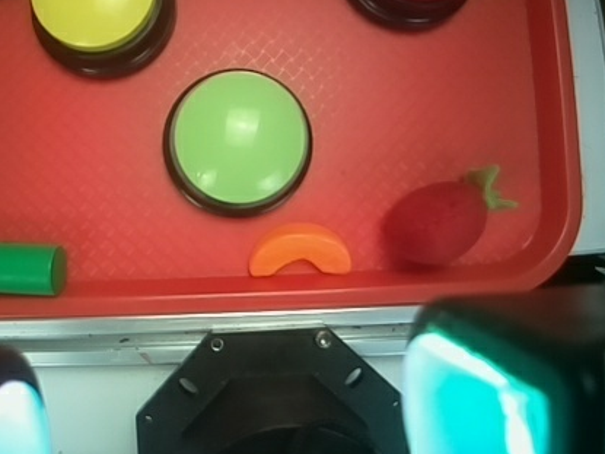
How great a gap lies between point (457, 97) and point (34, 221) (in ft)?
0.875

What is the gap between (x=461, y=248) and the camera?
0.892 ft

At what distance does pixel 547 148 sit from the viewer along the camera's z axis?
12.45 inches

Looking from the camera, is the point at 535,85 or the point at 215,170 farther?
the point at 535,85

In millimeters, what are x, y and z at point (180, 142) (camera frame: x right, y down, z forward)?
(-64, -45, 248)

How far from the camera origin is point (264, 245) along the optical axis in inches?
10.92

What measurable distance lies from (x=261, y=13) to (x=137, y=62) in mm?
80

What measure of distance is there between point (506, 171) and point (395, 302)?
110 mm

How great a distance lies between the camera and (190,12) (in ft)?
0.899

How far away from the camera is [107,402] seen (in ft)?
0.889

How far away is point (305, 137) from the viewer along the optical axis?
0.264 meters

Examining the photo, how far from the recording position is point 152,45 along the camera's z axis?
10.30 inches

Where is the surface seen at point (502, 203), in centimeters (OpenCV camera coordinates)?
(12.2, -1.4, 30.9)

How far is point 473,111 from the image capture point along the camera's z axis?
1.018 ft

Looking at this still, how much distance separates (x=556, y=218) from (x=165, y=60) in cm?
25.6

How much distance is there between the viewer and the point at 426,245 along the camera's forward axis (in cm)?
26.9

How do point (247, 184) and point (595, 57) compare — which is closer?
point (247, 184)

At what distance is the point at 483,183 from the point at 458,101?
0.053 meters

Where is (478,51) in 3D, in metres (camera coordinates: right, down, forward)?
(0.112, -0.110, 0.312)

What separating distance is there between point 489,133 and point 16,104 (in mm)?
288
